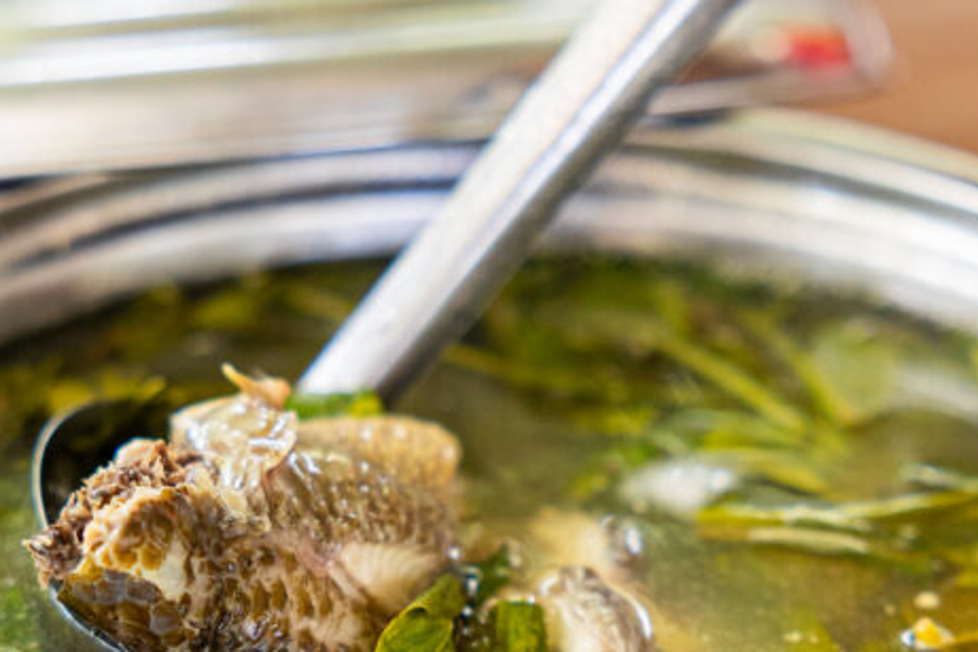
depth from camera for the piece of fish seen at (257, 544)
34.1 cm.

